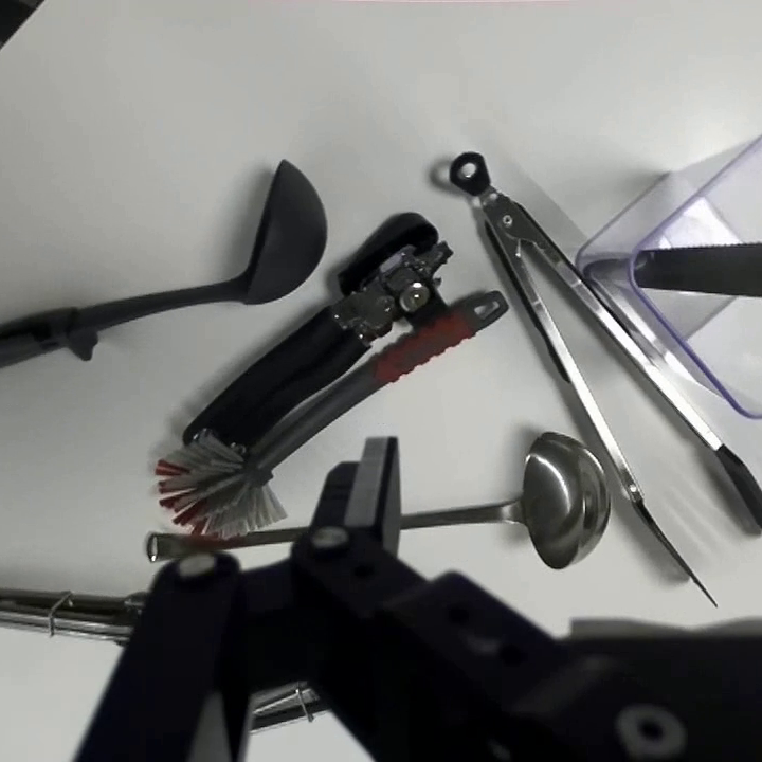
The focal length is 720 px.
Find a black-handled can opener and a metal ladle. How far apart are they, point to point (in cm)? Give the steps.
Black-handled can opener: at (389, 284), depth ≈ 45.4 cm
Metal ladle: at (559, 506), depth ≈ 48.9 cm
Offset in the image plane ≈ 18.3 cm
Depth offset = 48.9 − 45.4 = 3.5 cm
Straight-line distance = √(offset in the image plane² + depth offset²) = √(18.3² + 3.5²) = 18.6 cm
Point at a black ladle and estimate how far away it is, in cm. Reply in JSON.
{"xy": [291, 234], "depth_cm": 40.8}
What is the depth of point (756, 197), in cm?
34.1
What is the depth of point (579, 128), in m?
0.475
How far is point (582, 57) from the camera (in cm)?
46.7
